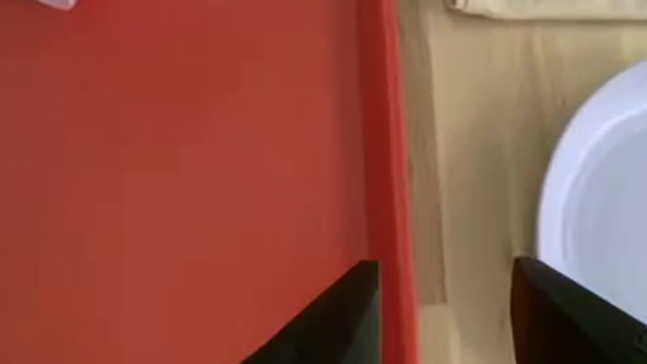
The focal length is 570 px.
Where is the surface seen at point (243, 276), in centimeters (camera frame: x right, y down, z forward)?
(-4.4, 5.3, 32.8)

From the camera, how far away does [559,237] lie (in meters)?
0.335

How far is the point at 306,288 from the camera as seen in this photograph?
32.9 centimetres

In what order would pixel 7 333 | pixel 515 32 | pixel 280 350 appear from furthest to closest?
pixel 515 32 → pixel 7 333 → pixel 280 350

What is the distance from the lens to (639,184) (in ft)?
1.145

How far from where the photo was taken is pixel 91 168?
13.23 inches

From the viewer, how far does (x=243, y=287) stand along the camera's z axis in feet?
1.074

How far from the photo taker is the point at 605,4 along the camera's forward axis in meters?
0.370

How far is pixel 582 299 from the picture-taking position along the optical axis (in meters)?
0.080

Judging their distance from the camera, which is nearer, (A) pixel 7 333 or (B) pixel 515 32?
(A) pixel 7 333

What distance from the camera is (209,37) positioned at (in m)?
0.354

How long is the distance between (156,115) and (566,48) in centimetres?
26.3

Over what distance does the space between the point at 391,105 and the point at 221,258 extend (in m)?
0.130

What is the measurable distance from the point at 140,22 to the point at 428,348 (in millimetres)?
257

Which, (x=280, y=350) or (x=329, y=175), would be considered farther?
(x=329, y=175)

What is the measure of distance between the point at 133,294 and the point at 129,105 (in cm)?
10.7

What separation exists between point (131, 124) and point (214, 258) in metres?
0.091

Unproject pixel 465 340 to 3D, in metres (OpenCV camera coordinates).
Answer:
(0.084, 0.093, 0.329)

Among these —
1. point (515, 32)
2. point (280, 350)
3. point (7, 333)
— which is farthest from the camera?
point (515, 32)

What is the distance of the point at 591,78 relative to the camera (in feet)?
1.193

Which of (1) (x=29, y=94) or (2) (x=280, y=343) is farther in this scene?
(1) (x=29, y=94)

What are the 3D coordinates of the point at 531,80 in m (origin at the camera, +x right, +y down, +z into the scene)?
(0.136, -0.066, 0.361)

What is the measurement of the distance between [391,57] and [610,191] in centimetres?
16.4
